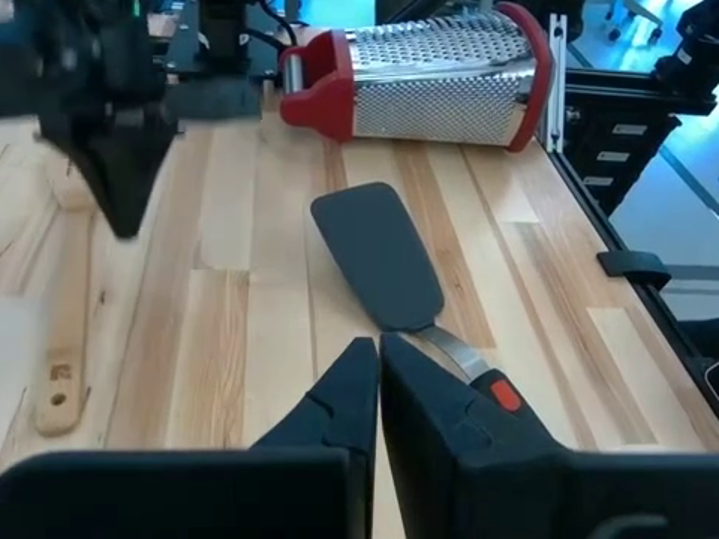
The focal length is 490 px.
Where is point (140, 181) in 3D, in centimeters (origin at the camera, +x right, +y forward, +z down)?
(-13.7, 29.6, -5.5)

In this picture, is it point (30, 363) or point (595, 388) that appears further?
point (595, 388)

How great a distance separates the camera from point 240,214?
0.410 m

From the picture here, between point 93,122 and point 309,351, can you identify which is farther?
point 309,351

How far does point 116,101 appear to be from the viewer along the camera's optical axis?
0.265 m

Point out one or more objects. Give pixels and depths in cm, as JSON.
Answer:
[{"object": "dark grey spatula", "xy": [376, 250], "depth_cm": 36.5}]

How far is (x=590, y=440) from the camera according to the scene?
31.4 cm

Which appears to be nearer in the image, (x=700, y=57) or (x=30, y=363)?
(x=30, y=363)

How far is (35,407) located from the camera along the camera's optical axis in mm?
272

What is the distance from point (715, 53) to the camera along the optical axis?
0.614 metres

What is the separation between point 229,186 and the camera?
433 millimetres

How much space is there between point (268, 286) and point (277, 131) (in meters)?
0.214

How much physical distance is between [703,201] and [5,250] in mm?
2490

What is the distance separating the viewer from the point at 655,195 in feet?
6.892

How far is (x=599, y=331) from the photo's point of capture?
378mm

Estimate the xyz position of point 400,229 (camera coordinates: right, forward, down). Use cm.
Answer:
(3.1, 37.9, -3.1)

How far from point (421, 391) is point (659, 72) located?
76.5 centimetres

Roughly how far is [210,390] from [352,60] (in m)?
0.330
